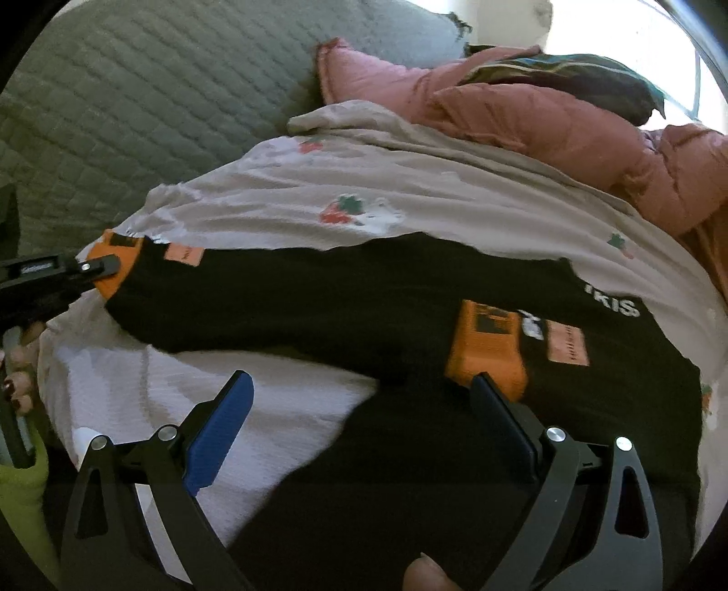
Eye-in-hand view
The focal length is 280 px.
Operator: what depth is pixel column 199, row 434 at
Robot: 6.7 cm
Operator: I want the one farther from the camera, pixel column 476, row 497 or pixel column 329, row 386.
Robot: Pixel column 329, row 386
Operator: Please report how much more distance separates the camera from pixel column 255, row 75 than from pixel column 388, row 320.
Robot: 24.5 cm
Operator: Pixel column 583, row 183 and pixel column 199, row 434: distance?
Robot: 60.9 cm
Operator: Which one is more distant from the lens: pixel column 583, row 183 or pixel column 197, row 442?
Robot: Pixel column 583, row 183
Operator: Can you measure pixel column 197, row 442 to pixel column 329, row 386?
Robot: 11.5 cm
